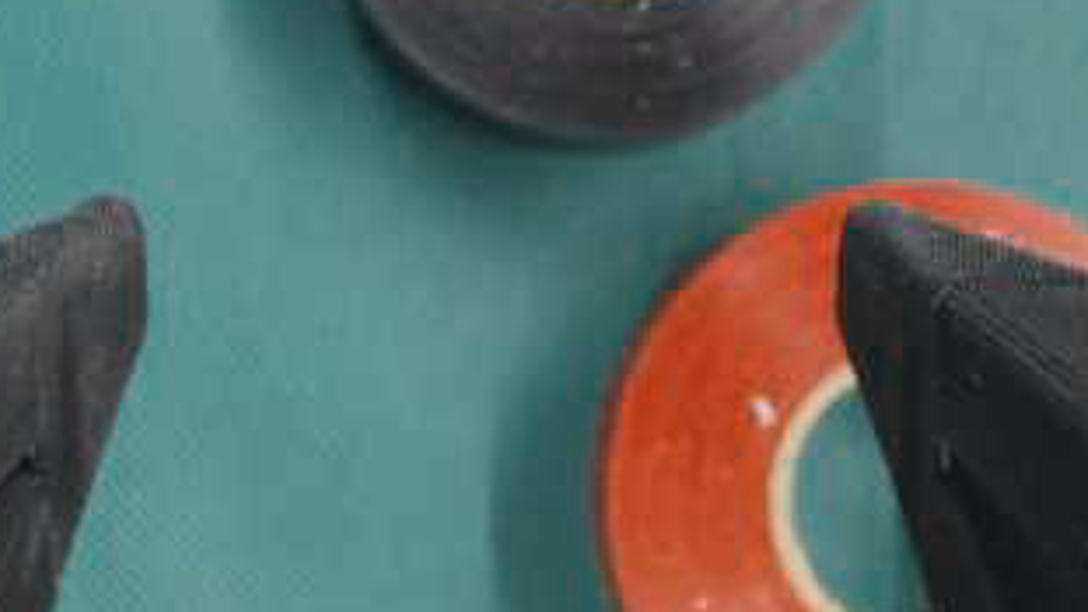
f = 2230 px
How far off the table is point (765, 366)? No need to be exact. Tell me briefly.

Its height is 2 centimeters.

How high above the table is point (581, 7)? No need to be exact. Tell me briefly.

It's 2 centimeters up.

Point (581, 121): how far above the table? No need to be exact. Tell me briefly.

It's 2 centimeters up.

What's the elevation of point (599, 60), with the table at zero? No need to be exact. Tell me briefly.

It's 2 centimeters up.

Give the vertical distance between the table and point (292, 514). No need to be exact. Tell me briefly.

It's 0 centimeters up.

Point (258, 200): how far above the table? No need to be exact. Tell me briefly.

Its height is 0 centimeters.

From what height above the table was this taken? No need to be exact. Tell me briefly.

It's 27 centimeters up.

